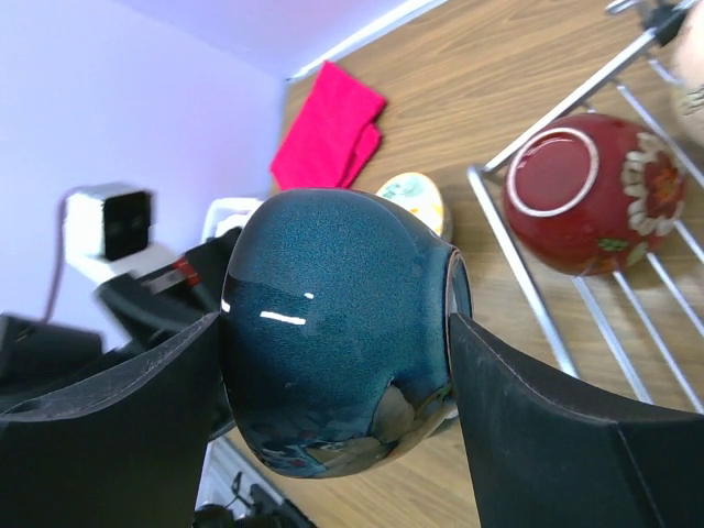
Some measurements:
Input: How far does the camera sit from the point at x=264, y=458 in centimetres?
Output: ~14.1 cm
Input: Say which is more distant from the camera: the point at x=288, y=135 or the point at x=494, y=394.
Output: the point at x=288, y=135
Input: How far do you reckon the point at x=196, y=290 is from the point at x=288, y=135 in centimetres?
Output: ~55.4 cm
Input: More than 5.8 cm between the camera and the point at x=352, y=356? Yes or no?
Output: yes
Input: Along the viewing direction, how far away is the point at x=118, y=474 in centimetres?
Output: ~8.0 cm
